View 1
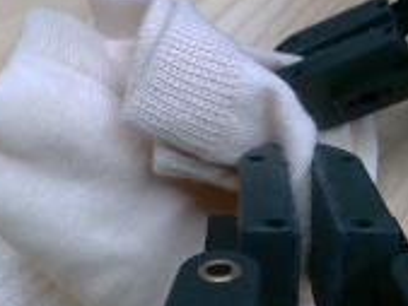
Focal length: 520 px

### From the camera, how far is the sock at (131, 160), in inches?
Close to 4.0 inches.

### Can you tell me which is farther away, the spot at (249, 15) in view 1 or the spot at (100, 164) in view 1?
It would be the spot at (249, 15) in view 1.

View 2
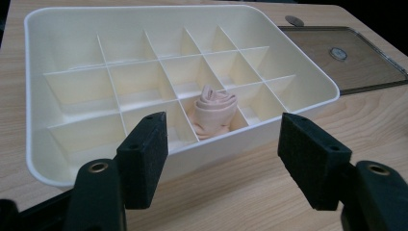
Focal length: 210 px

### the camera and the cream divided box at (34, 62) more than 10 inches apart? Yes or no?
no

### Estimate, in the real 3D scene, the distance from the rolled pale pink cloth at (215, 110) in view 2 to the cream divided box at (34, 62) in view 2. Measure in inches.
Looks like 6.5 inches.

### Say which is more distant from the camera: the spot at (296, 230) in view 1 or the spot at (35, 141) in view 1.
That's the spot at (35, 141) in view 1.

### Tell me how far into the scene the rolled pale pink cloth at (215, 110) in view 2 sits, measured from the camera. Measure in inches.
I'd say 7.8 inches.

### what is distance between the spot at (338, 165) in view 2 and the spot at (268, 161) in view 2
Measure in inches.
I get 7.5 inches.

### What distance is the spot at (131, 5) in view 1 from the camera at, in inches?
It's about 4.3 inches away.

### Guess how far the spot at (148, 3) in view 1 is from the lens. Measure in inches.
About 4.1 inches from the camera.

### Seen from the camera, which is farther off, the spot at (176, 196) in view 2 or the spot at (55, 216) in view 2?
The spot at (176, 196) in view 2.

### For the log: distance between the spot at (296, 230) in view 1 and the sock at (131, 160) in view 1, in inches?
Straight line: 1.5 inches.

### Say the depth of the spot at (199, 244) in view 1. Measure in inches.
The spot at (199, 244) in view 1 sits about 4.2 inches away.

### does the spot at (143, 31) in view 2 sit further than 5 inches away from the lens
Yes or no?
yes

